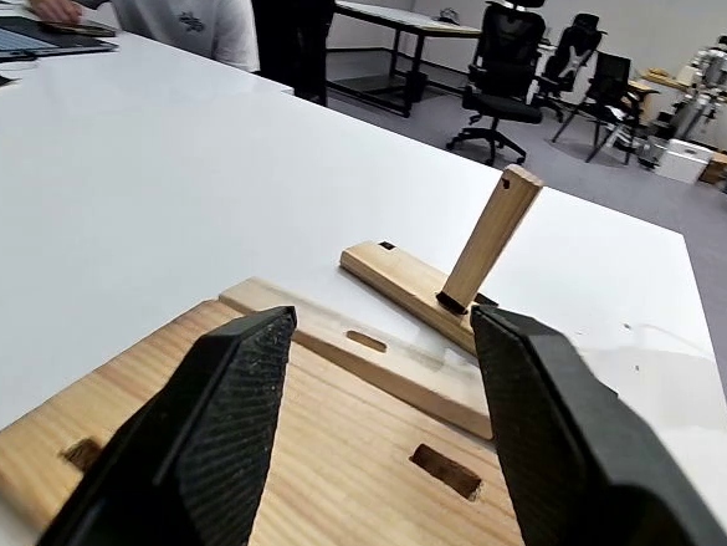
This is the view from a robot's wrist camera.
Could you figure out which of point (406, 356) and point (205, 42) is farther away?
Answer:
point (205, 42)
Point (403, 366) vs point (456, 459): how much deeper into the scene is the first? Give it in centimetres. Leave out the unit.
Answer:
4.7
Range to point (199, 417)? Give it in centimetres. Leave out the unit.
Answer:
5.6
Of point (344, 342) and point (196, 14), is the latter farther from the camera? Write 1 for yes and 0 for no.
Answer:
1
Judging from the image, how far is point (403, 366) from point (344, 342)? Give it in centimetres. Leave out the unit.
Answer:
4.1
